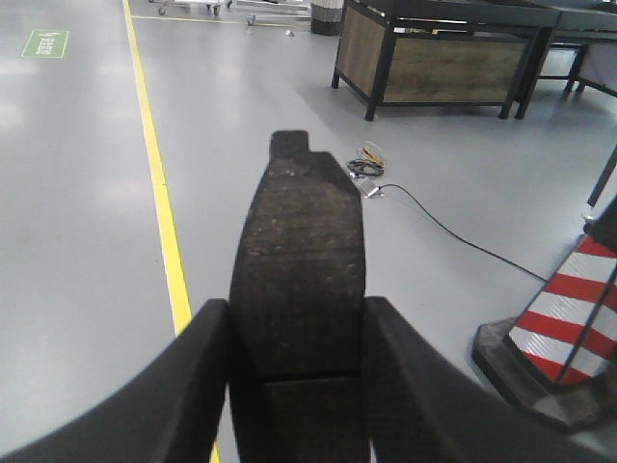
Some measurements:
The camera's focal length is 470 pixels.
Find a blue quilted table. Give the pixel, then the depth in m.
There isn't a blue quilted table in this view.

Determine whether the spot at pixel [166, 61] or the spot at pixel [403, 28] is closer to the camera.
The spot at pixel [403, 28]

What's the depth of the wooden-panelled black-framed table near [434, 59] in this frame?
3.00 m

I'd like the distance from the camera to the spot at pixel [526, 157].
2.87 m

